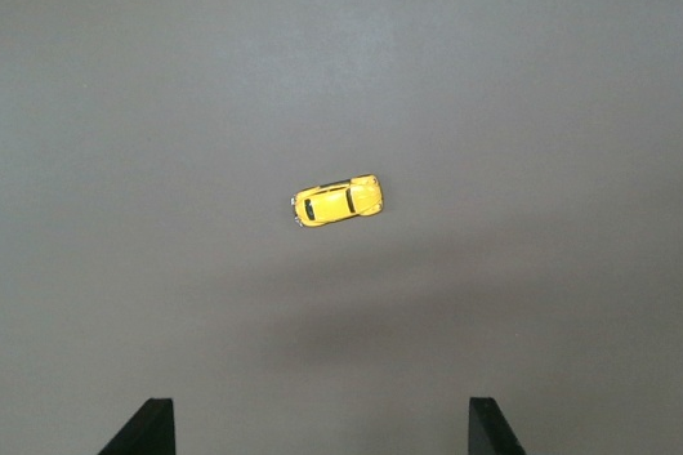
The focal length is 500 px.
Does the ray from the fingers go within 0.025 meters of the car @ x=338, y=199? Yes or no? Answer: no
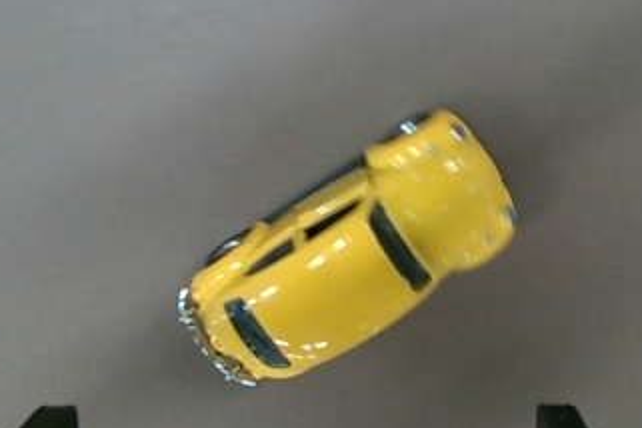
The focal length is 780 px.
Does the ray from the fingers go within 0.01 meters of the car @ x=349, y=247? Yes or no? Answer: no
